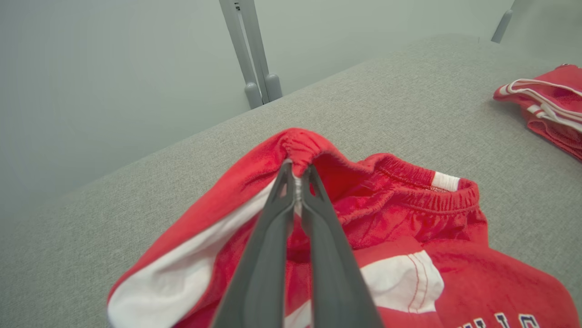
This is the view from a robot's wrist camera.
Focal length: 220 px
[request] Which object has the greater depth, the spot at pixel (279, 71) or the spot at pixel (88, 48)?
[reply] The spot at pixel (279, 71)
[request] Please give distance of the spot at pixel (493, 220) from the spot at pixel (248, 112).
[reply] Approximately 34 centimeters
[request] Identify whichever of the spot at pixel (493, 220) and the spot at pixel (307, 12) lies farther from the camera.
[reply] The spot at pixel (307, 12)
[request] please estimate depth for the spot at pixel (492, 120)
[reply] Approximately 27 centimeters
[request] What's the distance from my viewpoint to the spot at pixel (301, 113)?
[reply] Approximately 33 centimeters
